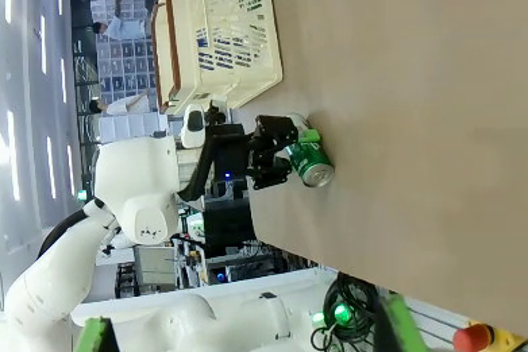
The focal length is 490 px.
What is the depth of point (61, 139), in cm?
558.9
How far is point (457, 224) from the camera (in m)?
0.46
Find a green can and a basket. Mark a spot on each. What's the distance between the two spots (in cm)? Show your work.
Green can: pixel (308, 159), depth ≈ 73.7 cm
Basket: pixel (212, 19), depth ≈ 88.0 cm
Offset in the image plane ≈ 30.2 cm
Depth offset = 88.0 - 73.7 = 14.3 cm
Straight-line distance = sqrt(offset in the image plane^2 + depth offset^2) = sqrt(30.2^2 + 14.3^2) = 33.4 cm
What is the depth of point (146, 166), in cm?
69.5
